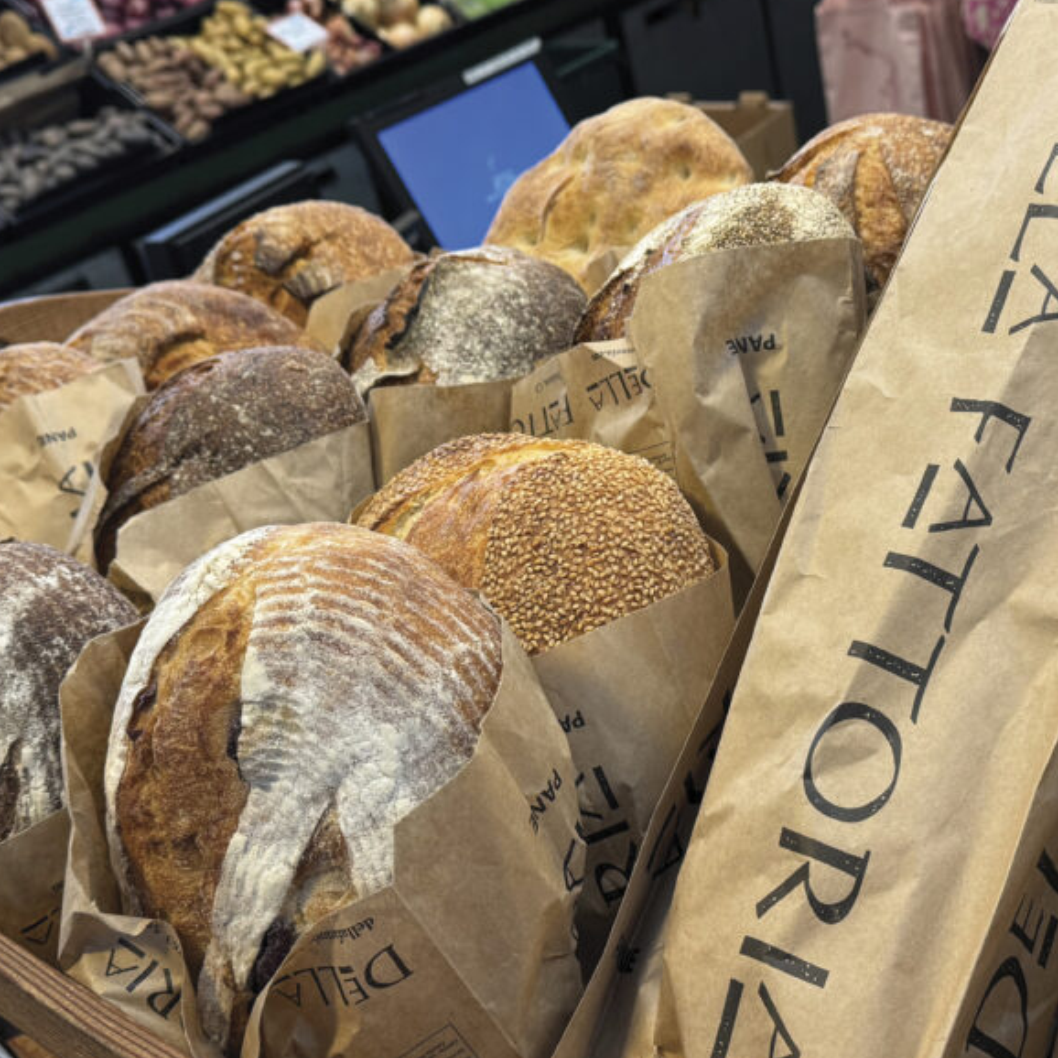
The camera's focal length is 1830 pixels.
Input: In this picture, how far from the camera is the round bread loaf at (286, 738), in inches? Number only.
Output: 27.9
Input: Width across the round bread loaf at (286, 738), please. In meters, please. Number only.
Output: 0.201
